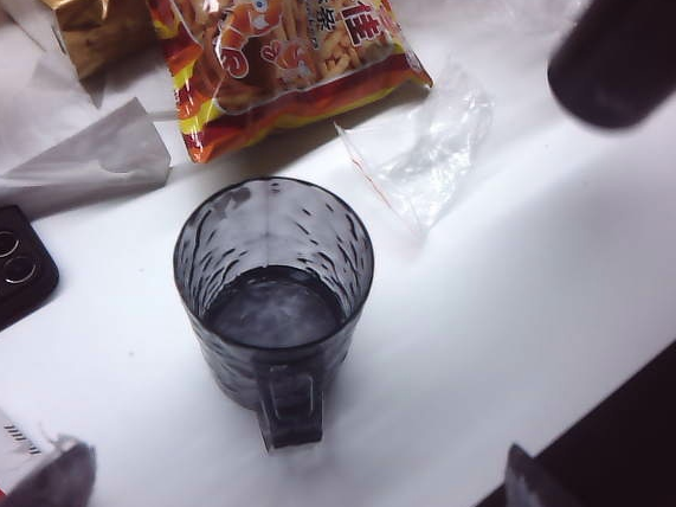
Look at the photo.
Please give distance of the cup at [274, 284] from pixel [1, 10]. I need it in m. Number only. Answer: 0.292
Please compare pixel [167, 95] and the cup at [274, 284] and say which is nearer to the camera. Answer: cup at [274, 284]
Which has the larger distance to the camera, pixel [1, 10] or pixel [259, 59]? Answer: pixel [1, 10]
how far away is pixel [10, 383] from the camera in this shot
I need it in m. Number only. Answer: 0.266
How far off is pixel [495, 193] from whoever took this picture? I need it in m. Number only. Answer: 0.354
